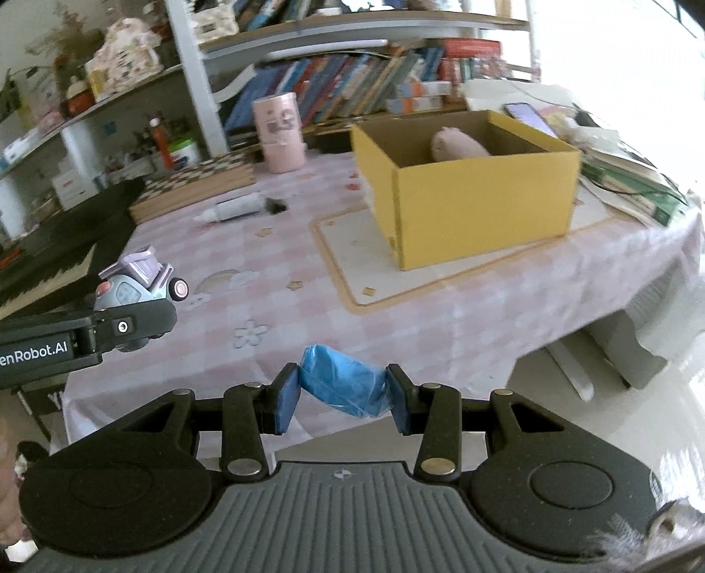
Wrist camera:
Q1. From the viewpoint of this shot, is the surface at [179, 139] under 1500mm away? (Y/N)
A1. Y

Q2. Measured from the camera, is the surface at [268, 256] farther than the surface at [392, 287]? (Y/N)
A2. Y

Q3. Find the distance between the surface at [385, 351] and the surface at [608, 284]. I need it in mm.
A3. Looks like 380mm.

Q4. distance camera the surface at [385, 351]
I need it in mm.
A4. Around 326mm.

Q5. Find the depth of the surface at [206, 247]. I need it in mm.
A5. Close to 466mm.

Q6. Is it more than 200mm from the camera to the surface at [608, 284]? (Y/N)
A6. Y

